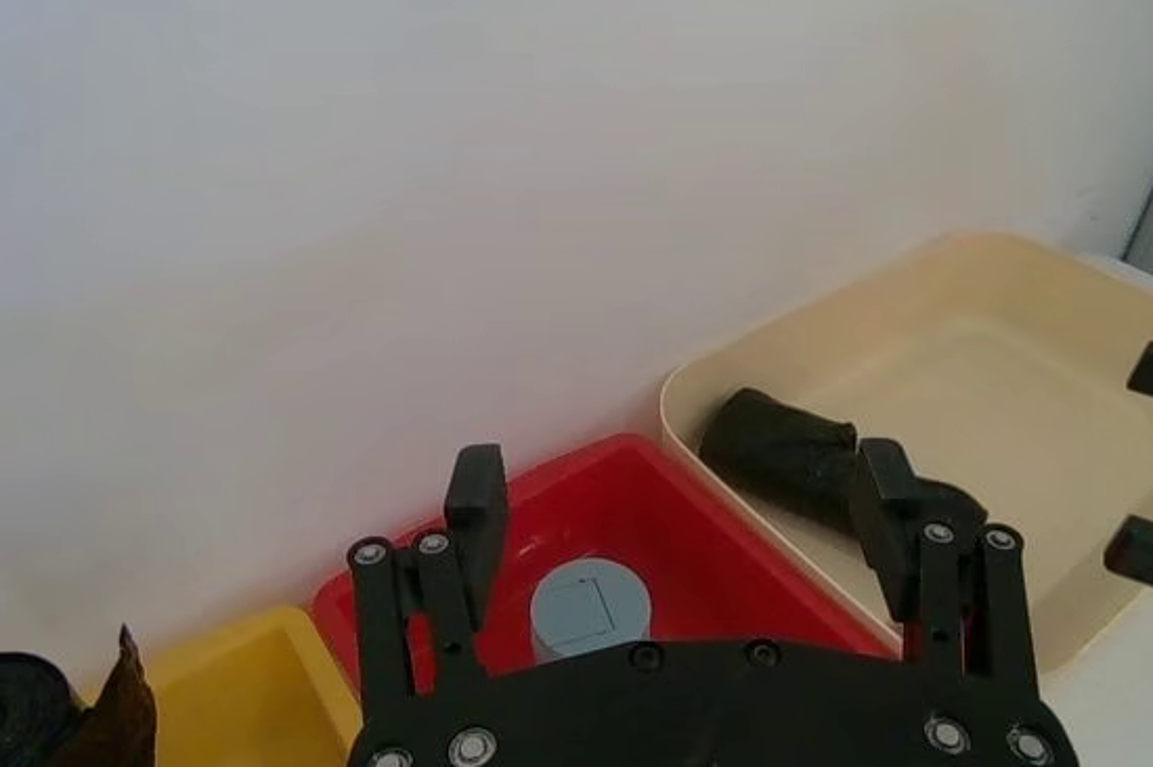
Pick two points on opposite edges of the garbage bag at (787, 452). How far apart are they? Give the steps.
Actual size ≈ 5.8 cm
Edge pixels: (769, 503), (803, 410)
Size in pixels = √((803 - 769)² + (503 - 410)²) = 99 px
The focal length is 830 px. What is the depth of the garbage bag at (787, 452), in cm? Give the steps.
Depth = focal length × actual size / size in pixels = 830 × 5.8 / 99 = 48.6 cm
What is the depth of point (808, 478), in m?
0.468
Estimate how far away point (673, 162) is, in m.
0.395
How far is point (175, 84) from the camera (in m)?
0.247
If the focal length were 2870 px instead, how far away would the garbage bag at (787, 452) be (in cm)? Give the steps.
Depth = focal length × actual size / size in pixels = 2870 × 5.8 / 99 = 168.1 cm
